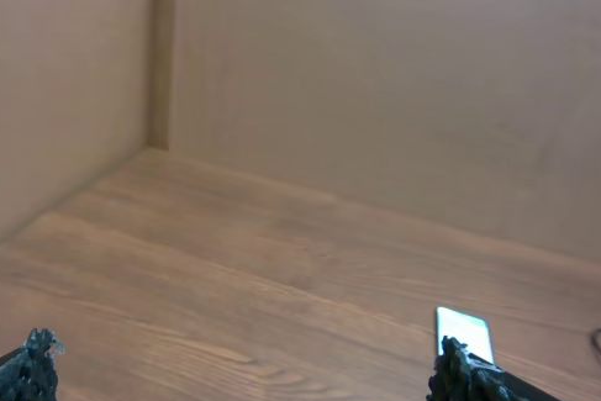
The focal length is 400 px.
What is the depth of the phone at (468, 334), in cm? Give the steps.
Real span ≈ 8.0 cm
Edge pixels: (437, 330), (488, 338)
Span in pixels = √((488 - 437)² + (338 - 330)²) = 52 px
Depth = focal length × real span / span in pixels = 400 × 8.0 / 52 = 61.5 cm
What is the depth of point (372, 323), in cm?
60.9
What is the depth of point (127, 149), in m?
0.985
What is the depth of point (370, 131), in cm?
87.3
